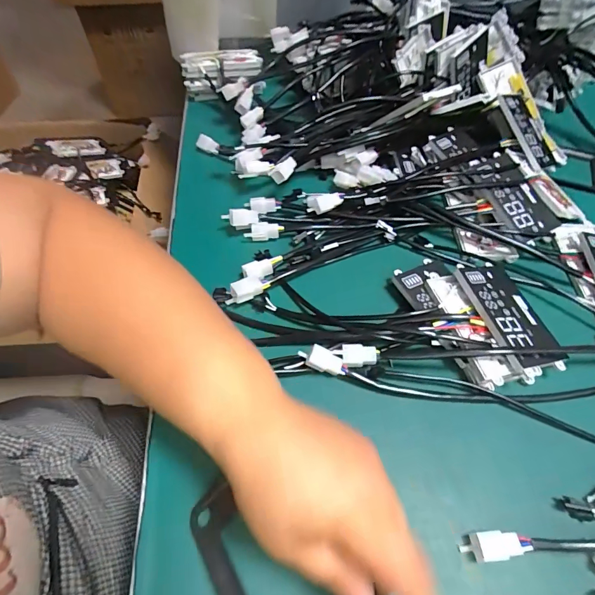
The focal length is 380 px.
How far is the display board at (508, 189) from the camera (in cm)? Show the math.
Edges: (482, 160), (541, 236)
True size ≈ 10.9 cm
Size in the image = √((541 - 482)² + (236 - 160)²) = 96 px
Distance from the camera = focal length · true size / size in the image = 380 · 10.9 / 96 = 43.1 cm
